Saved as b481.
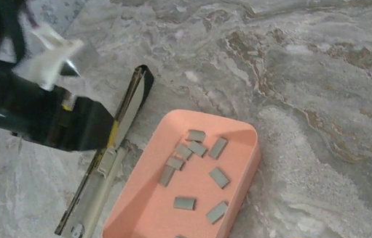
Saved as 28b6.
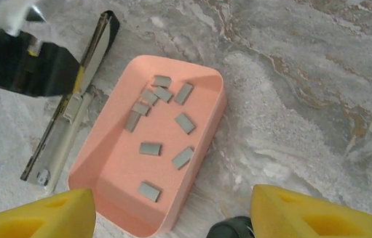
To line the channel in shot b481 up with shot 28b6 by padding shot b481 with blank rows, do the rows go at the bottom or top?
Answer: bottom
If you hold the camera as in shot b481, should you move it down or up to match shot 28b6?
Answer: down
